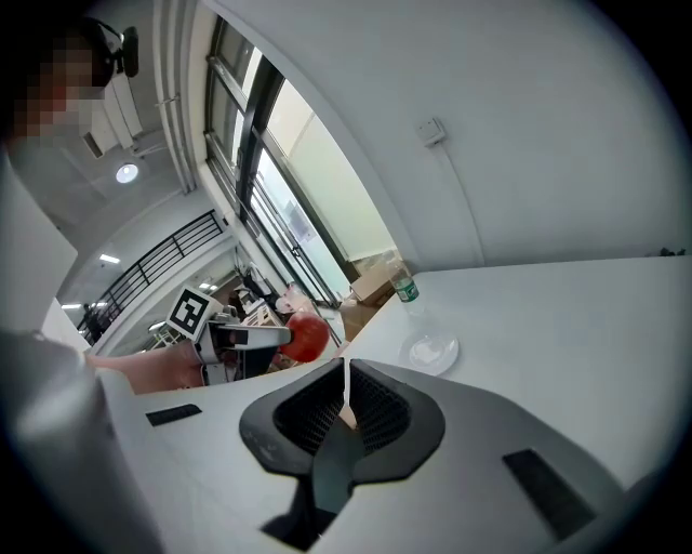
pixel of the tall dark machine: Tall dark machine not found.
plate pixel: 429,351
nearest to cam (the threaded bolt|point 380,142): No threaded bolt visible.
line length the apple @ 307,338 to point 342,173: 44.8in.
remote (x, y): Not found.
